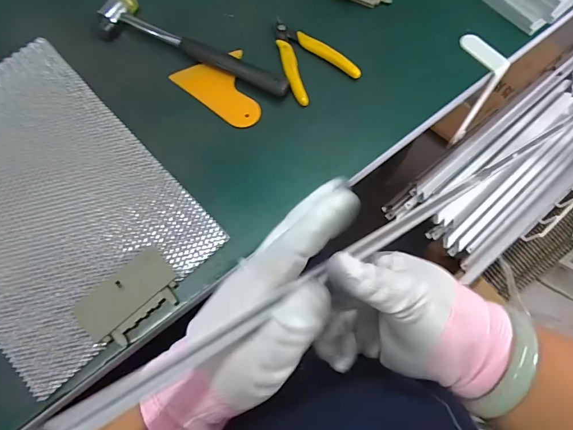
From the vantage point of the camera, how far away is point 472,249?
521 millimetres

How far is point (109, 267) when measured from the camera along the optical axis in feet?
1.167

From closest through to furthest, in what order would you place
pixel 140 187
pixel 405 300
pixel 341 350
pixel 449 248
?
pixel 405 300
pixel 341 350
pixel 140 187
pixel 449 248

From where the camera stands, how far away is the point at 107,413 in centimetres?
16.0

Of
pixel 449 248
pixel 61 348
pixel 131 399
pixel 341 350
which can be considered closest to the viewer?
pixel 131 399

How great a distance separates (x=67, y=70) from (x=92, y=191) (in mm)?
160

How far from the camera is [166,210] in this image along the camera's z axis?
37.0cm

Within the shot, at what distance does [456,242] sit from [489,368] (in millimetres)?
339

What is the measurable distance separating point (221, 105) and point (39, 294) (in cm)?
25.2

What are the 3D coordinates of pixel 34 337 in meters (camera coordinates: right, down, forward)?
(-0.213, 0.104, 0.332)

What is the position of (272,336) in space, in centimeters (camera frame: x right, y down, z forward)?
(-0.7, 6.2, 19.1)

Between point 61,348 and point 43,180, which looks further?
point 43,180

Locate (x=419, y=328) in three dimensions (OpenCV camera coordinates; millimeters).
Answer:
(79, 67, 216)

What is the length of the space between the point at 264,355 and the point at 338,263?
0.063 meters

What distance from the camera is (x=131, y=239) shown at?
0.363 metres

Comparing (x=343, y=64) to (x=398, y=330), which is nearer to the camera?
(x=398, y=330)

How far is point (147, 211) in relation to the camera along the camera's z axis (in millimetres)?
368

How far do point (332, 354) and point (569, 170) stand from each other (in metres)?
0.577

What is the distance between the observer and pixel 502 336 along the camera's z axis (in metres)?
0.216

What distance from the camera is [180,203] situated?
37.4 cm

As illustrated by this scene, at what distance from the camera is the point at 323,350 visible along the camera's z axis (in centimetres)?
23.7

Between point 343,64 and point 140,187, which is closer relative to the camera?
point 140,187

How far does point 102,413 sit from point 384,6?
500mm
